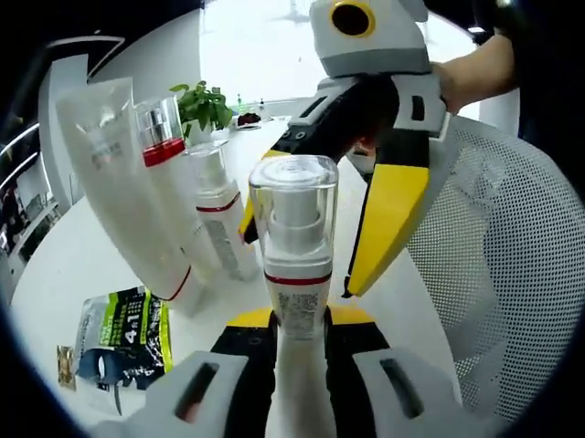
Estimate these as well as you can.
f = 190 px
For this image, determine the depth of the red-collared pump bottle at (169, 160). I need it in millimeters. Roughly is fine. About 112 mm
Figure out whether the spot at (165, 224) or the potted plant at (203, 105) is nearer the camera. The spot at (165, 224)
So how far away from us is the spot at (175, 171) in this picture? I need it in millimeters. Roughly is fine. About 118 mm
